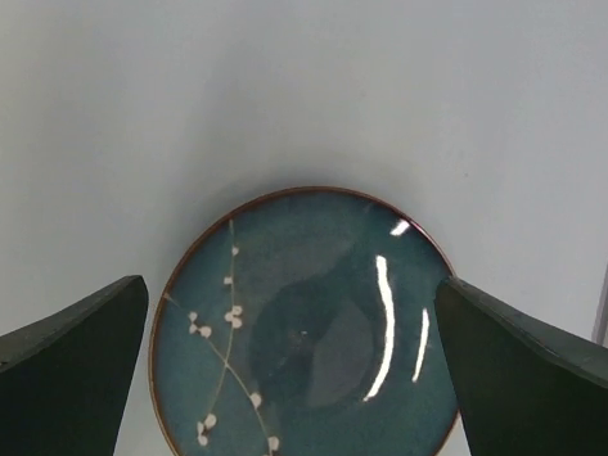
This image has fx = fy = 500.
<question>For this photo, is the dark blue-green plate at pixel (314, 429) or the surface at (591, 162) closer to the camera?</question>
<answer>The dark blue-green plate at pixel (314, 429)</answer>
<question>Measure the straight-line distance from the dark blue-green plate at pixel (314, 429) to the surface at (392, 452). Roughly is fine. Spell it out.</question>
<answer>Five centimetres</answer>
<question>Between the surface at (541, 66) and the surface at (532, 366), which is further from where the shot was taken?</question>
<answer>The surface at (541, 66)</answer>
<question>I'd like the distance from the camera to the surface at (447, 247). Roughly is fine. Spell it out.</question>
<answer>Thirty-eight centimetres</answer>
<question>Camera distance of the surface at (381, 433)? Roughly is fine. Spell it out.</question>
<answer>Thirty-four centimetres</answer>
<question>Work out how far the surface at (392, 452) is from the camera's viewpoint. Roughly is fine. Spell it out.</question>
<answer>Thirty-three centimetres</answer>
